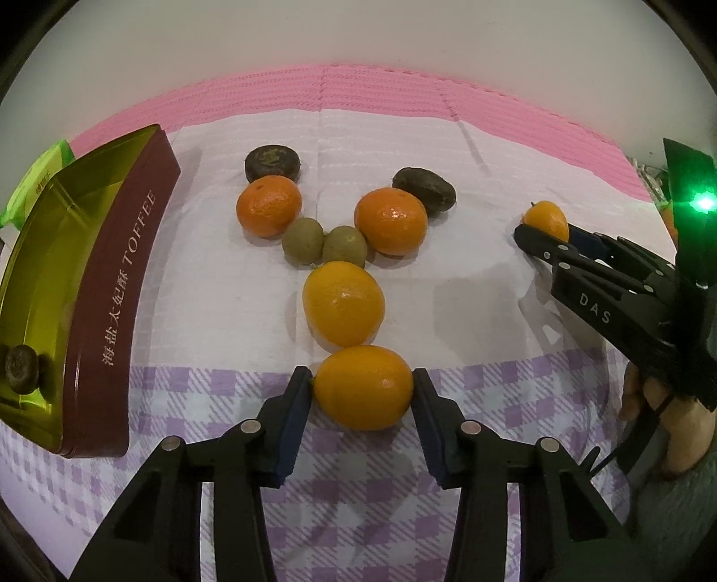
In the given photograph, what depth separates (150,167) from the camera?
13.6 centimetres

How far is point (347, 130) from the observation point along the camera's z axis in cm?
21.0

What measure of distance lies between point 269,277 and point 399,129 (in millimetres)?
186

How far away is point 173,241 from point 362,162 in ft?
0.49

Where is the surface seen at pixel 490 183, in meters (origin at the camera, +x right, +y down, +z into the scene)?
(0.110, -0.101, 0.199)

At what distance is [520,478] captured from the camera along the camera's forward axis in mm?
60

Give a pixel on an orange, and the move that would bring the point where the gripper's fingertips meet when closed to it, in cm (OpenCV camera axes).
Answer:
(362, 387), offset (0.1, -0.3, -3.2)

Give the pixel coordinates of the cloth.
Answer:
(135, 448)

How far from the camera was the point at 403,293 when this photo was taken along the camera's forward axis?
6.03 inches

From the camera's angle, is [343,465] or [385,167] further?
[385,167]

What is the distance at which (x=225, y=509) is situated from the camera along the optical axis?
44mm

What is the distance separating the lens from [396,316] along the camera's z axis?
14.7 cm

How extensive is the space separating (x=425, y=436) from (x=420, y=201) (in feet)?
0.42

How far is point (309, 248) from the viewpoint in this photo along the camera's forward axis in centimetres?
14.1

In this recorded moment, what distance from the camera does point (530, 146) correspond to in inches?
9.75

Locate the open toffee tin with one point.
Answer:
(121,287)

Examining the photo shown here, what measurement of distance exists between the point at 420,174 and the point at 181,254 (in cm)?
15.9

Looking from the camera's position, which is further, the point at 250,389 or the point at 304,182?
the point at 304,182

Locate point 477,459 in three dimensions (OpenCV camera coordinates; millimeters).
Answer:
(32, 42, 61)

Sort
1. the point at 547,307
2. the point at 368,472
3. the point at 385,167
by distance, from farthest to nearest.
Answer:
1. the point at 385,167
2. the point at 547,307
3. the point at 368,472
